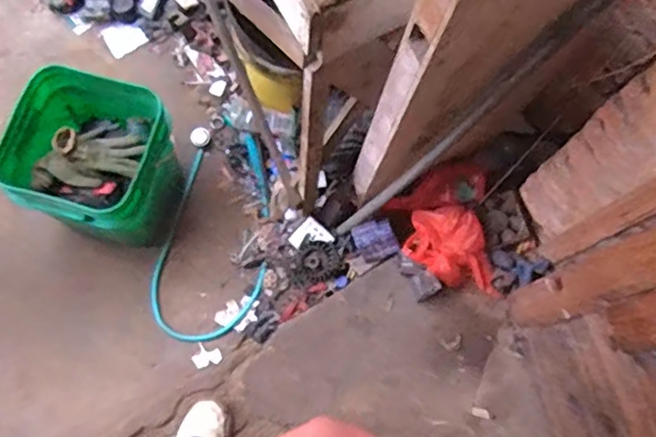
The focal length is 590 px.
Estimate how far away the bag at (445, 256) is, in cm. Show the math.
Edges: (401, 250), (486, 250)
Physical size ≈ 19.8 cm
Size in the image = 486 - 401 = 85 px
Distance from the camera = focal length * physical size / size in the image = 590 * 19.8 / 85 = 137.4 cm
